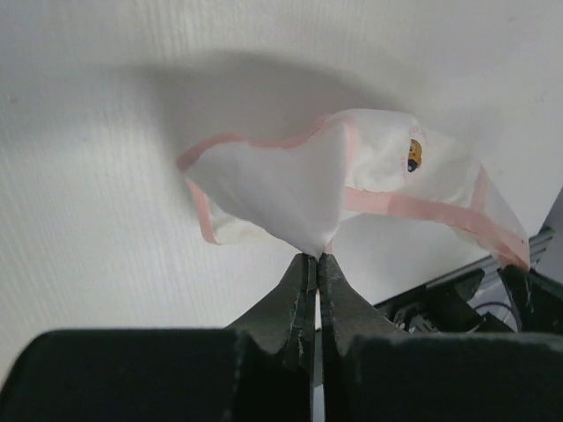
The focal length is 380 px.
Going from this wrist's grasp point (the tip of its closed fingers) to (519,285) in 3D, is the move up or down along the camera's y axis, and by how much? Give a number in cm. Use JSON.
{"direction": "down", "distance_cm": 3.4}

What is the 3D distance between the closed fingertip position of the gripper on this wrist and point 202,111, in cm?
15.7

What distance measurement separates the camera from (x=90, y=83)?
22.7cm

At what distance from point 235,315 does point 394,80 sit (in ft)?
0.88

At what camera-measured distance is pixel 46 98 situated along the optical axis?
0.22 meters

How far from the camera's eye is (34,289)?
0.28 meters

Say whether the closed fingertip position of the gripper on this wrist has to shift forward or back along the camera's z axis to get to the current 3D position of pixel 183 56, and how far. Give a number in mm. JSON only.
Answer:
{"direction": "forward", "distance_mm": 90}

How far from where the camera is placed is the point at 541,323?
251 mm

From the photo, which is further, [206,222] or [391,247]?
[391,247]

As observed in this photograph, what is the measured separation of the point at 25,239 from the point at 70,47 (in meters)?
0.13

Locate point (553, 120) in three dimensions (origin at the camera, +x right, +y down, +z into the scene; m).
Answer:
(0.356, -0.120, 0.456)

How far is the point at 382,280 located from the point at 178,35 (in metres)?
0.37

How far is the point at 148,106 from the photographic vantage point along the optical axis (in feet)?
0.81

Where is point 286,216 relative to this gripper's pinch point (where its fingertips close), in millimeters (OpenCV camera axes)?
(-12, -17, 1)

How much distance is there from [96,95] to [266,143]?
4.55 inches

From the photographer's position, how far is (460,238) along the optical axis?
0.52 metres

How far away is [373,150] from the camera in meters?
0.24

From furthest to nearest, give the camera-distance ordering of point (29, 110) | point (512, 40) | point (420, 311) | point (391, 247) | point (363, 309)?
point (420, 311)
point (391, 247)
point (512, 40)
point (29, 110)
point (363, 309)

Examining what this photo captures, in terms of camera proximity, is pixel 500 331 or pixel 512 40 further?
pixel 500 331

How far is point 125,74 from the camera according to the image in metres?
0.23

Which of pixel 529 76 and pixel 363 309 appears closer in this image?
pixel 363 309

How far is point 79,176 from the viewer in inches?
9.89

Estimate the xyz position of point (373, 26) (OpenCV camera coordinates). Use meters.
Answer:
(0.069, -0.139, 0.278)

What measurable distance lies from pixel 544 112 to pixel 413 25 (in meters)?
0.27

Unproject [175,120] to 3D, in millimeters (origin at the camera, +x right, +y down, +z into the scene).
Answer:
(-69, -59, 257)

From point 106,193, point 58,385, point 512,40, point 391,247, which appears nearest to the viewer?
point 58,385

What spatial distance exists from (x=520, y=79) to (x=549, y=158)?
19.1 cm
